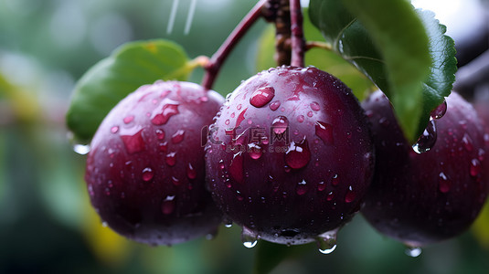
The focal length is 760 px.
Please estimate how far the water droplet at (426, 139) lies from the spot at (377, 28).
50 mm.
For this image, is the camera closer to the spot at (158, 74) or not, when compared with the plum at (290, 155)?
No.
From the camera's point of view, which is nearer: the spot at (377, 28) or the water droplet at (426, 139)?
The spot at (377, 28).
